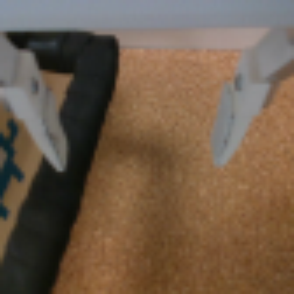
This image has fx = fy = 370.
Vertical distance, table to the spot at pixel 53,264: 0.15 m
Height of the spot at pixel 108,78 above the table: 0.16 m
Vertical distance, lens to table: 0.34 m
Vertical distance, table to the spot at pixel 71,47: 0.16 m
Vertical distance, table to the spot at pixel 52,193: 0.16 m
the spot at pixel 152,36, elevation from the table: 0.02 m
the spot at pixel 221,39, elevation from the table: 0.02 m
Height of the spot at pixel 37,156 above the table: 0.08 m
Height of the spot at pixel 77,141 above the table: 0.16 m
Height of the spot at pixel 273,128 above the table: 0.00 m
